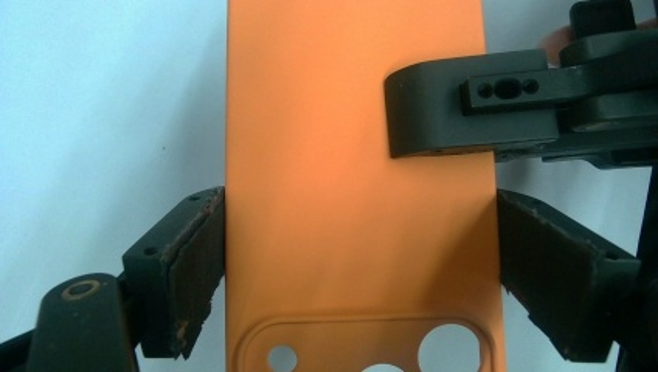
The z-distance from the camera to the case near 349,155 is 8 centimetres.
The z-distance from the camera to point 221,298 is 16 centimetres.
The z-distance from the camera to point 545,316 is 7 centimetres.
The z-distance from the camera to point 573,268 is 6 centimetres.
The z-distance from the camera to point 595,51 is 7 centimetres.
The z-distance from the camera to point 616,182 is 19 centimetres.
